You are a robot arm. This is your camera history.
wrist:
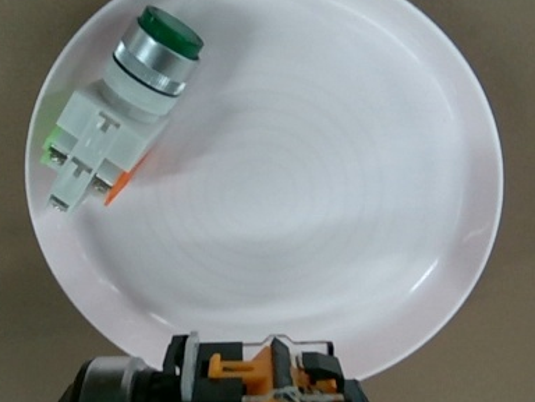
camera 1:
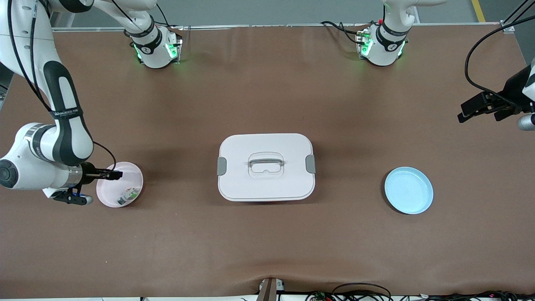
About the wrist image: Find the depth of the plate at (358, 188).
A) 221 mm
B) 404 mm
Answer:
A) 221 mm
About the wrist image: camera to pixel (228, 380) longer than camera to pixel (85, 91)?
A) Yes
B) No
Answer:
B) No
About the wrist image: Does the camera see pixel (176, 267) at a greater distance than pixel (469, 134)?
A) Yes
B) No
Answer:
A) Yes
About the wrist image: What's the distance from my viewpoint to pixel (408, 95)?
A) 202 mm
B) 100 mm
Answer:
A) 202 mm
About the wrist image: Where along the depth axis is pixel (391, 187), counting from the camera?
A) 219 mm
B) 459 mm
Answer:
A) 219 mm
